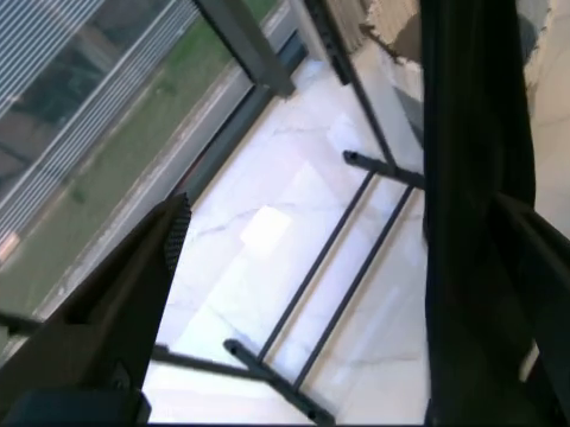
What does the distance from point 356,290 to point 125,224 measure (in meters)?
0.891

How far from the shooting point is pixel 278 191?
4.530 feet

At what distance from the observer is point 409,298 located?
3.377 ft

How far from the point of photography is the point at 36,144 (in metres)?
1.192

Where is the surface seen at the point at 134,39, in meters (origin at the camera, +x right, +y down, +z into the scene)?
(-0.489, -0.570, 1.291)

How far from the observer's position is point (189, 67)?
1444 mm

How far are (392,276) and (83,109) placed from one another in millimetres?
1078

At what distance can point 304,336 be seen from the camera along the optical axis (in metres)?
1.106

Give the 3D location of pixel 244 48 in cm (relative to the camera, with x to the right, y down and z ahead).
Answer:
(-15.0, -62.0, 145.9)

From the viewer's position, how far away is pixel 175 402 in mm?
1185

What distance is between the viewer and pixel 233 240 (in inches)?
53.71

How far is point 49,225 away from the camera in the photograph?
50.83 inches

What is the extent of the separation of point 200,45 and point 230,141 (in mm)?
366

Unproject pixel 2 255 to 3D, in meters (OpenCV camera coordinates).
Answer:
(-0.862, 0.130, 1.226)

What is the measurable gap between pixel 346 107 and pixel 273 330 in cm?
83.7

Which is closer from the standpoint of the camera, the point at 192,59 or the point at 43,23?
the point at 43,23

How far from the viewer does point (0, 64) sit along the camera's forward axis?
1075 millimetres

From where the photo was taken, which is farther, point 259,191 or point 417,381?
point 259,191

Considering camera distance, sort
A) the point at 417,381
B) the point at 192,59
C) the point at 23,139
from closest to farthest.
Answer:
the point at 417,381, the point at 23,139, the point at 192,59

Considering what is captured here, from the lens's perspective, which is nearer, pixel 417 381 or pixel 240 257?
pixel 417 381

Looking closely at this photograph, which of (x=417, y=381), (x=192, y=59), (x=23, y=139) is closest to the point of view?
(x=417, y=381)

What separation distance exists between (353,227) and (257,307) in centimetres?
39.0

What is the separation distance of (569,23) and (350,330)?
122.1 cm
